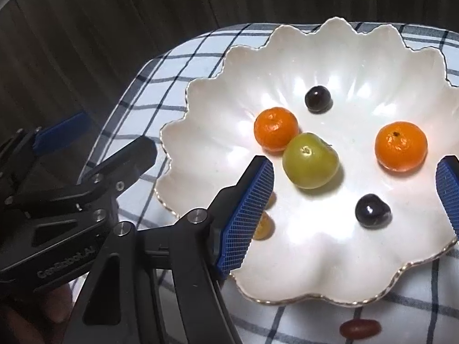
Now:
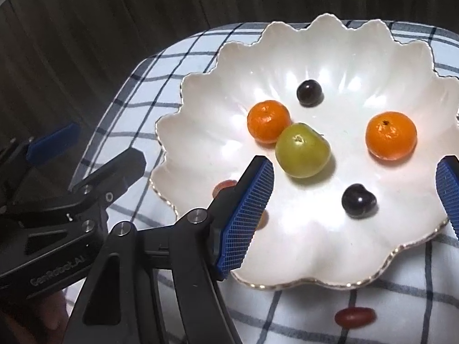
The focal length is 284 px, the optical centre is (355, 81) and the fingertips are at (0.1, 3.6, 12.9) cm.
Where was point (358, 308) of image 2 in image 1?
[363, 320]
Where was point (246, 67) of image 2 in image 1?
[253, 72]
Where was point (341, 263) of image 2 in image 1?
[348, 278]
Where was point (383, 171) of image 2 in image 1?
[393, 182]
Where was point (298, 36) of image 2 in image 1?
[306, 41]
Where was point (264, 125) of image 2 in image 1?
[271, 134]
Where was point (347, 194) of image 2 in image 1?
[359, 205]
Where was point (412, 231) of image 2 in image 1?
[421, 247]
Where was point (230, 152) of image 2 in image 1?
[236, 159]
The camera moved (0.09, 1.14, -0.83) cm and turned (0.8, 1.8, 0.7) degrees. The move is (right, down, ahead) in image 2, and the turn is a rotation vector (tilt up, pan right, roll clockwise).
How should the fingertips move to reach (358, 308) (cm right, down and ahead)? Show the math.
Match in image 1: (363, 320)
Lens distortion: too large to triangulate
Depth ≈ 15.8 cm
Right of the camera ≈ 0.2 cm
Down from the camera ≈ 16.5 cm
From the fingertips = (right, down, depth) - fingertips = (0.2, 16.5, 15.8) - (0.1, 3.6, 12.9) = (0.1, 12.9, 2.9) cm
Between the fingers? no
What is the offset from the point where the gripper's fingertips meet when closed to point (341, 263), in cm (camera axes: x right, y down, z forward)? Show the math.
Match in image 1: (348, 278)
Lens distortion: too large to triangulate
Depth ≈ 16.7 cm
Right of the camera ≈ -1.0 cm
Down from the camera ≈ 12.5 cm
From the fingertips = (right, down, depth) - fingertips = (-1.0, 12.5, 16.7) - (0.1, 3.6, 12.9) = (-1.1, 8.9, 3.8) cm
Between the fingers? no
